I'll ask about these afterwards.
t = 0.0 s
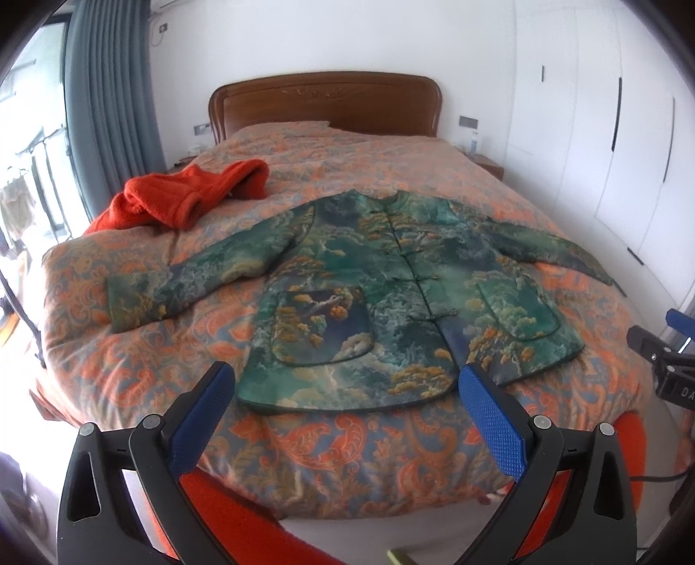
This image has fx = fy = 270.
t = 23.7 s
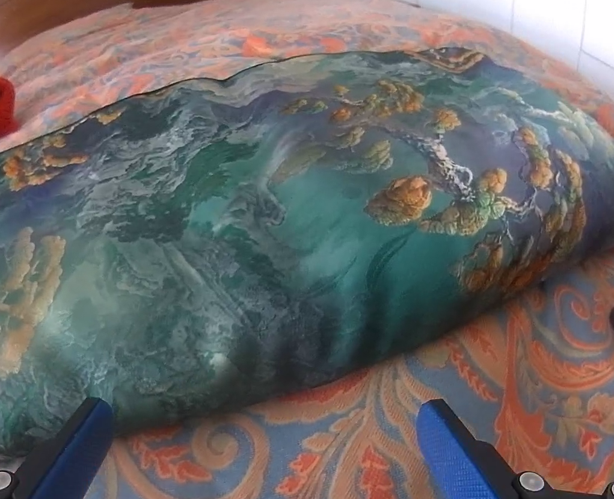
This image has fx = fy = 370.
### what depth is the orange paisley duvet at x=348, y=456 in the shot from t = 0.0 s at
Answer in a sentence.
Relative to the camera, the orange paisley duvet at x=348, y=456 in the shot from t = 0.0 s sits at a depth of 26.8 cm.

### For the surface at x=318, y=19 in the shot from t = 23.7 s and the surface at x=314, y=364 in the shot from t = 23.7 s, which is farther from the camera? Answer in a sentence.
Between the surface at x=318, y=19 in the shot from t = 23.7 s and the surface at x=314, y=364 in the shot from t = 23.7 s, the greater distance from the camera belongs to the surface at x=318, y=19 in the shot from t = 23.7 s.

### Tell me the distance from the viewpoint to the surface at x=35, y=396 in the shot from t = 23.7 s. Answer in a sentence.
The estimated depth of the surface at x=35, y=396 in the shot from t = 23.7 s from the camera is 11.3 cm.

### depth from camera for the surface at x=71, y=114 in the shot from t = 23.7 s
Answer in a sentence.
The z-distance from the camera to the surface at x=71, y=114 in the shot from t = 23.7 s is 43.9 cm.

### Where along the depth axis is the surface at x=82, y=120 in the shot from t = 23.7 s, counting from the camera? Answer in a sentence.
The distance from the camera to the surface at x=82, y=120 in the shot from t = 23.7 s comes out to 25.7 cm.

